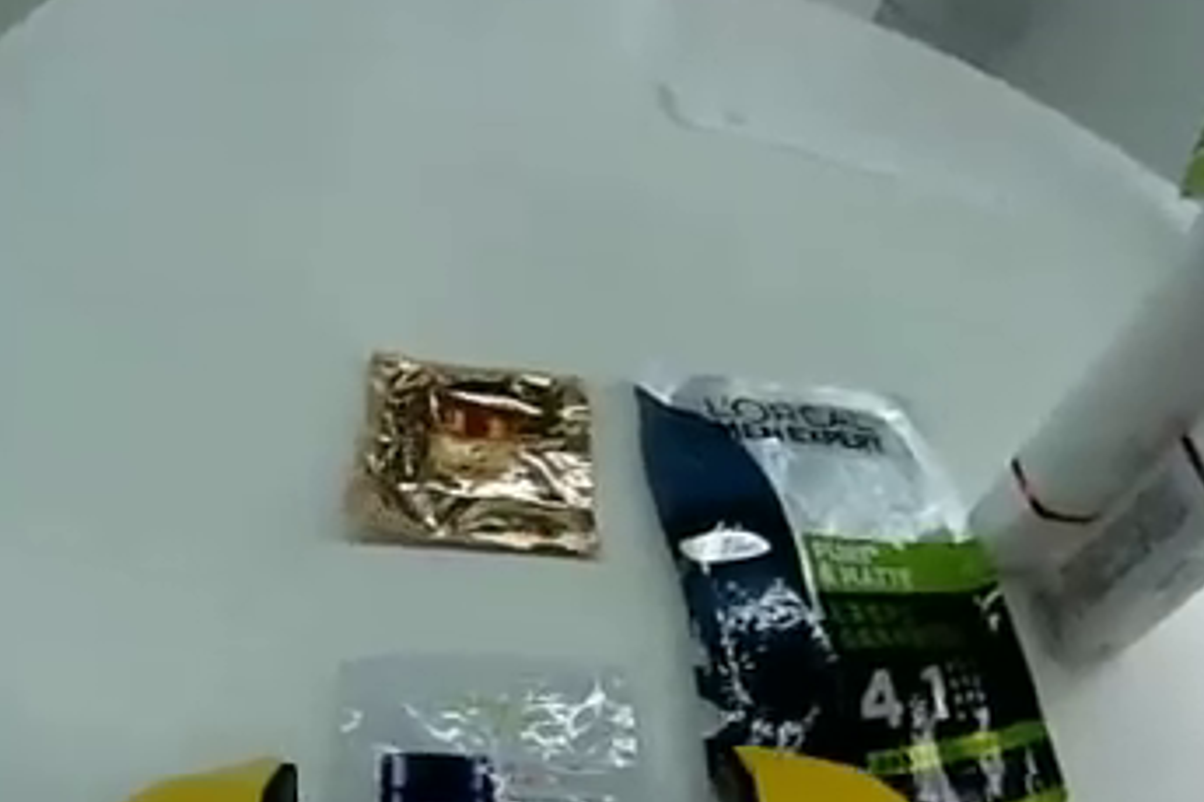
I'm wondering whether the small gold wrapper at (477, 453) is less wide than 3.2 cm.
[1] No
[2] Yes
1
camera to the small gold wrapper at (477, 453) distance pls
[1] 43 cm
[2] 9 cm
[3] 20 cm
3
